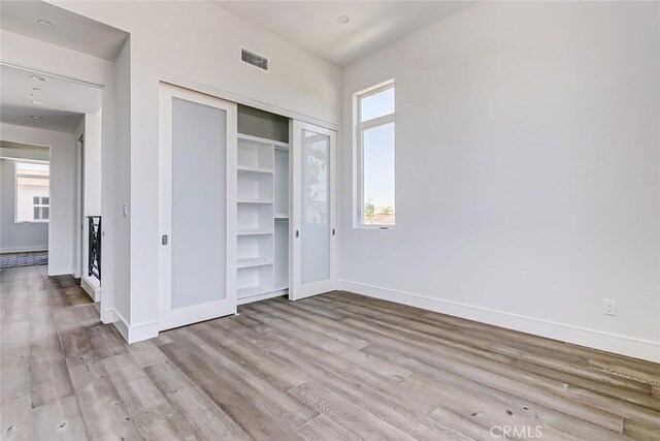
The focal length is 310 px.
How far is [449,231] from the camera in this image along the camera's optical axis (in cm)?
367

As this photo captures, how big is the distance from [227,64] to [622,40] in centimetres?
372

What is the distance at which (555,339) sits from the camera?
2.91 meters

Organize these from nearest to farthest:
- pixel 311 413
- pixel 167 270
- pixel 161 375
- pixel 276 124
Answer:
pixel 311 413
pixel 161 375
pixel 167 270
pixel 276 124

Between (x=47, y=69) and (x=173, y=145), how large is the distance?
51.9 inches

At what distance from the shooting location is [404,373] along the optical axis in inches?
90.0

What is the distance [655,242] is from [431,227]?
6.25 ft

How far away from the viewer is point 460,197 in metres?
3.57

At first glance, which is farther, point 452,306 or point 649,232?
point 452,306

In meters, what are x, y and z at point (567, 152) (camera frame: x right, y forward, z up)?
(2.19, 2.85, 0.63)

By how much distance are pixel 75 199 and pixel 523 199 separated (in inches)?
292

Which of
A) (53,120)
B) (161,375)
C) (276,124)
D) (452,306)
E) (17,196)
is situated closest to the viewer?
(161,375)

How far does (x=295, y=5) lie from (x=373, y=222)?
285 centimetres

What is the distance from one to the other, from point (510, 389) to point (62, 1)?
4442mm

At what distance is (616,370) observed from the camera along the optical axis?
7.70 feet

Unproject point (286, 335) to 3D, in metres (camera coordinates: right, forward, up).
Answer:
(-0.43, 3.03, -1.12)

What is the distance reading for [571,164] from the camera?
2.83 metres

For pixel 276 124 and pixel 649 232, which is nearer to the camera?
pixel 649 232

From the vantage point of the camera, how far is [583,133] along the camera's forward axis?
2.78 meters

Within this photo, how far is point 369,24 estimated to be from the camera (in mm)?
3750

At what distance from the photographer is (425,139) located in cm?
387

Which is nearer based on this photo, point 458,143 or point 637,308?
point 637,308

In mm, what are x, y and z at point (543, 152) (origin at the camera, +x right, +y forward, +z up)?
(2060, 2986, 655)
